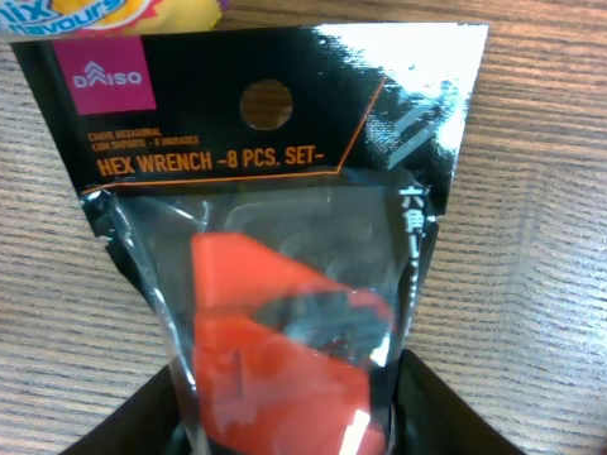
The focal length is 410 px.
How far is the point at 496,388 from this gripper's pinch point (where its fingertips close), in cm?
5.1

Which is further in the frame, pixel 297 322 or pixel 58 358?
pixel 58 358

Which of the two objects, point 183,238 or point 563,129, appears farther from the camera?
point 563,129

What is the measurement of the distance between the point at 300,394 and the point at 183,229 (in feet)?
0.12

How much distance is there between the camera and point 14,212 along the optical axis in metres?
0.10

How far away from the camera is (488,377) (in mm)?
101

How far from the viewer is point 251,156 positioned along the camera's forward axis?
76 mm

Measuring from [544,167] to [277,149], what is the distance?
2.57 inches

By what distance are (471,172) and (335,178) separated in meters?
0.04

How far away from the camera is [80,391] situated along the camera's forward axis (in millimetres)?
100

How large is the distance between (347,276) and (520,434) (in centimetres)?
6.9

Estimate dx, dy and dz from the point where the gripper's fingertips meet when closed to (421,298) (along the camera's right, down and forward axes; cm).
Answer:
(3.1, -1.7, 0.4)

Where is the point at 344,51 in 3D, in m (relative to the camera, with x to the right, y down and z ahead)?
(0.007, -0.031, 0.071)

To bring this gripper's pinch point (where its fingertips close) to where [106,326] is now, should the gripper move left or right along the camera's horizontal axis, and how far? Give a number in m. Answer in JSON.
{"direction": "left", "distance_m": 0.045}

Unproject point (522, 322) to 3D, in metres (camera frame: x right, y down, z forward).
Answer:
(0.054, 0.023, 0.100)

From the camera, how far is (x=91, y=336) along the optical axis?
9.9 cm

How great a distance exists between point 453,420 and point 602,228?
68 mm

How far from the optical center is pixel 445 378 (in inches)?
3.98

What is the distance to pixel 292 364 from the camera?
6.8cm

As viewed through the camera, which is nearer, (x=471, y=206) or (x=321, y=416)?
(x=321, y=416)

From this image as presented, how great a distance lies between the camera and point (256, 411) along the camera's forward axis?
0.221 ft

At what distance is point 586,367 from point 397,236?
65 mm

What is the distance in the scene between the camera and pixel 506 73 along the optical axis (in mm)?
95

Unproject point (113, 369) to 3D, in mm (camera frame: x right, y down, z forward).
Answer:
(-47, 35, 99)
